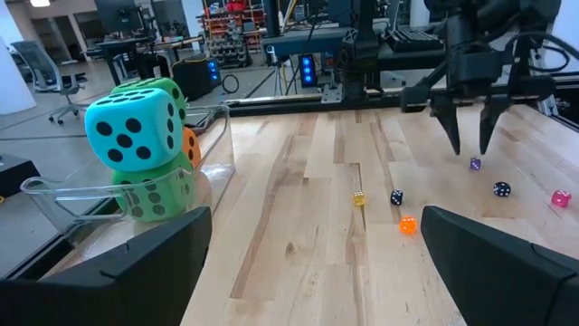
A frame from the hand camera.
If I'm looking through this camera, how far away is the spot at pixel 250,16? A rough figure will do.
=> 443 centimetres
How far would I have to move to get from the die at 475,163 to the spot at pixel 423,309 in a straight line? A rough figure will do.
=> 27 centimetres
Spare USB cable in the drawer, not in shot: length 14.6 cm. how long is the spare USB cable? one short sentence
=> The spare USB cable is 14.6 cm long.
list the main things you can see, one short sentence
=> There are large and small dice, a clear container, a wooden tabletop, black grippers, an office chair and some shelving in view.
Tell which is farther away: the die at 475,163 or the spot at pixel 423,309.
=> the die at 475,163
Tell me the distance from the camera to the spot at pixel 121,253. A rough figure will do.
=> 7 centimetres
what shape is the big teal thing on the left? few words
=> Cube with rounded corners
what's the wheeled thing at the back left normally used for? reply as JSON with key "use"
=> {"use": "sitting at a desk"}
